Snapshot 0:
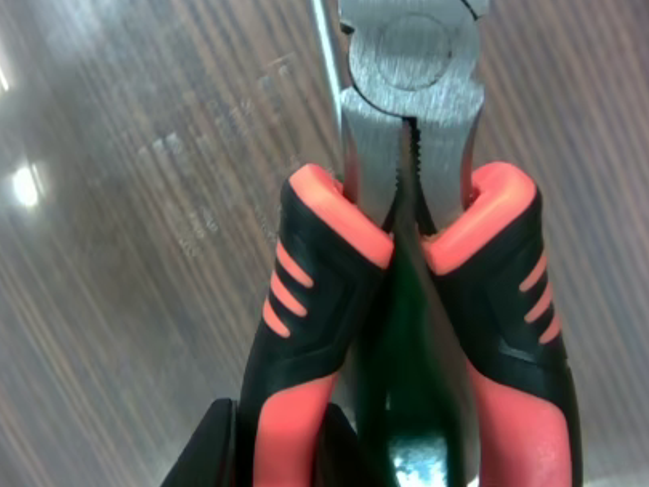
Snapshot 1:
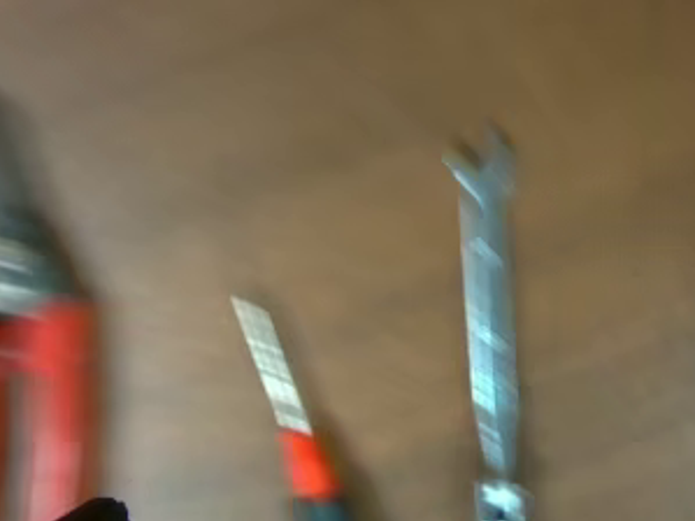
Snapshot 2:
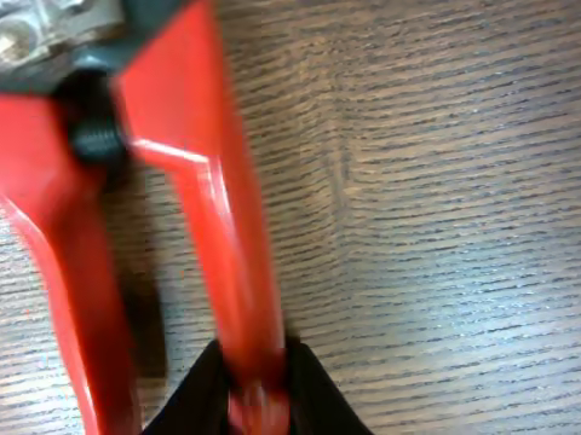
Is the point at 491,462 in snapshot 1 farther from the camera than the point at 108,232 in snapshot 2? yes
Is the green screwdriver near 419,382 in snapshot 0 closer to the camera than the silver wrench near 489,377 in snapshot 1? yes
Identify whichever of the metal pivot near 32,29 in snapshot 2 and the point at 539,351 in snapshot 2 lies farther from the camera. point at 539,351 in snapshot 2
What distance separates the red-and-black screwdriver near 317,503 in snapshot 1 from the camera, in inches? 10.1
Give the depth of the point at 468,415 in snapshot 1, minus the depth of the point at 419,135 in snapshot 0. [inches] 7.6
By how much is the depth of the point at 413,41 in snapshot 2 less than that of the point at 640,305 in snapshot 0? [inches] 1.3
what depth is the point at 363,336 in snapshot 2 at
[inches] 3.9
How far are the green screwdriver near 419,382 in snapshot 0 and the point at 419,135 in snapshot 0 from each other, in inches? 1.9
